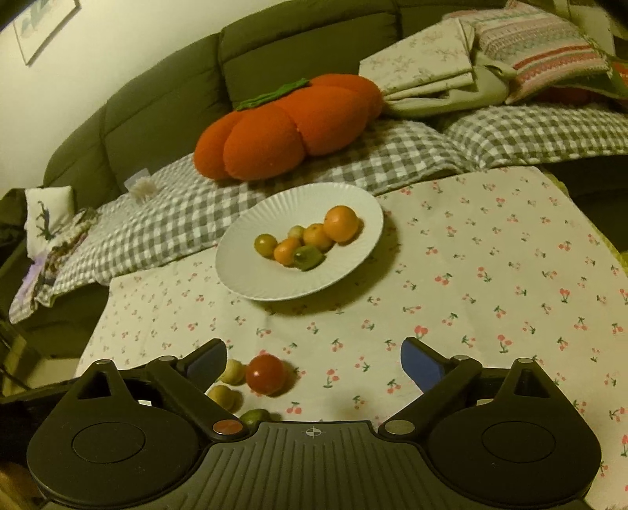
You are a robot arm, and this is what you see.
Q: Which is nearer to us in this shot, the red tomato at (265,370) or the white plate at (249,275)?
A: The red tomato
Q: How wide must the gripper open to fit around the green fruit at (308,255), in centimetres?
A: Approximately 3 centimetres
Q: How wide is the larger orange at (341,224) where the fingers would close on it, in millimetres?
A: Approximately 39 millimetres
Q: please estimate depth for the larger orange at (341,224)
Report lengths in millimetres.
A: Approximately 315 millimetres
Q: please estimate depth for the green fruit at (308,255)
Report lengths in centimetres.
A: Approximately 32 centimetres
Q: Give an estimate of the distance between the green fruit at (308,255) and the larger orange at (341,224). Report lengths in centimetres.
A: Approximately 5 centimetres
